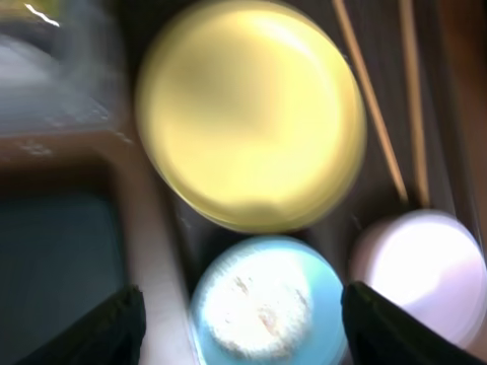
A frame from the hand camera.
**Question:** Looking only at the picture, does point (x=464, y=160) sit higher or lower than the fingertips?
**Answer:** Point (x=464, y=160) is higher in the picture.

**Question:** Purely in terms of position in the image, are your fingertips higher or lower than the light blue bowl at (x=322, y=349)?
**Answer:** The fingertips are higher in the image.

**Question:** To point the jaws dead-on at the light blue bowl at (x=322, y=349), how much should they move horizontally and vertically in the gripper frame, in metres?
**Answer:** It's 0.071 metres to the right and 0.182 metres down.

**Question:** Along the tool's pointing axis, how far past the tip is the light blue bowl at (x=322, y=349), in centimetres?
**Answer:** Something like 12.1 centimetres.

